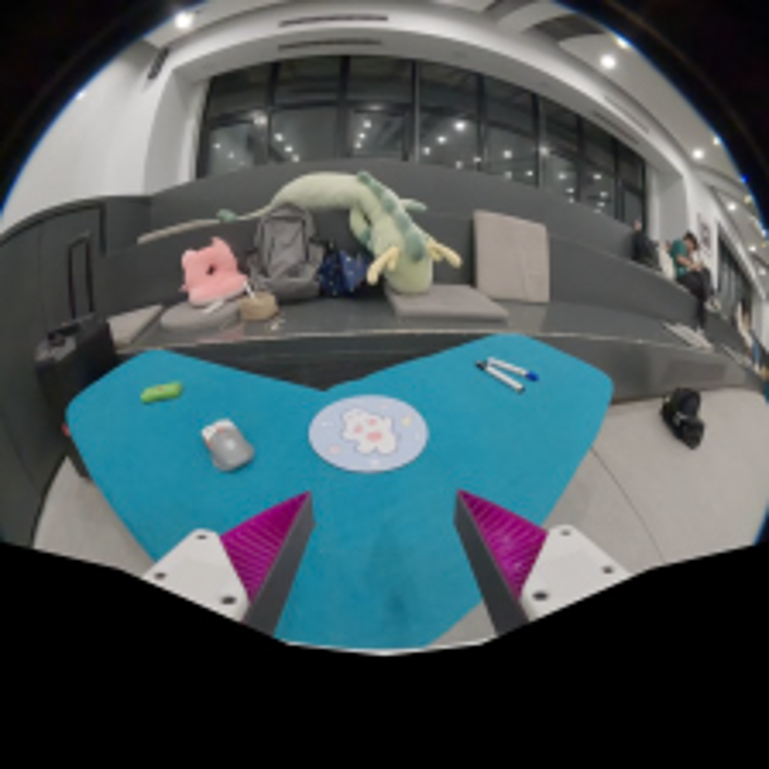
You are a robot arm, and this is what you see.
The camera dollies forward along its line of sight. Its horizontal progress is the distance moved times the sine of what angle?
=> 60 deg
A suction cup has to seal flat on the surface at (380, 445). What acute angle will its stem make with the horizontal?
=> 90 deg
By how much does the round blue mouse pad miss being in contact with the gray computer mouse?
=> 98 mm
